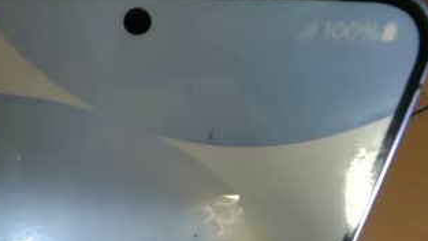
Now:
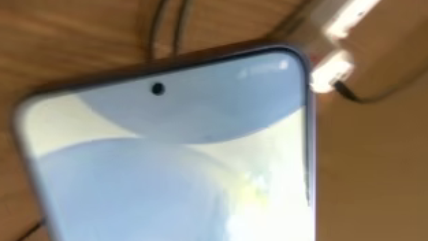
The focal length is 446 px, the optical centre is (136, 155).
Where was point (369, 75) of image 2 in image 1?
hidden
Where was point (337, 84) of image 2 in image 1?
hidden
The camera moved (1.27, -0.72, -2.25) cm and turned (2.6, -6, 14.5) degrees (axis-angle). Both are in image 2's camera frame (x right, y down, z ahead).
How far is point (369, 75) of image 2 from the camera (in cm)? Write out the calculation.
Match in image 1: hidden, so can't triangulate
Depth by eye: about 74.7 cm
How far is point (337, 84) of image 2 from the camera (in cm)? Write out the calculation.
Match in image 1: hidden, so can't triangulate
Depth by eye: about 42.8 cm
